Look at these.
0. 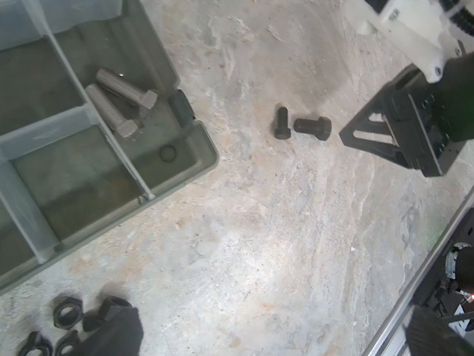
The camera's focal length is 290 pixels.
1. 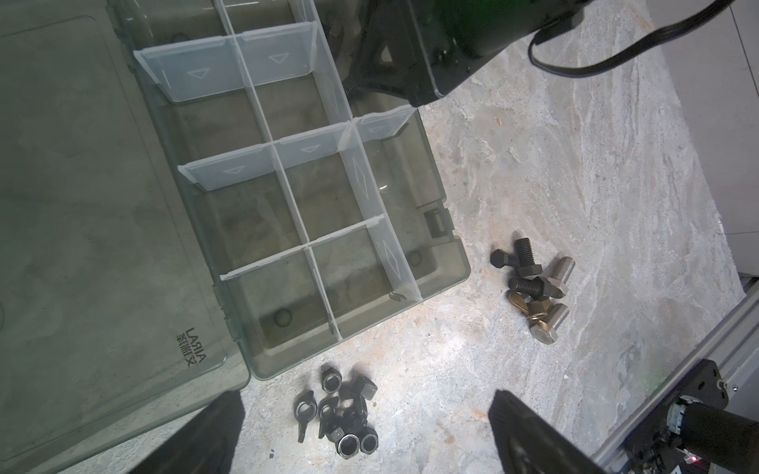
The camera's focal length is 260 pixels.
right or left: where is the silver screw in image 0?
left
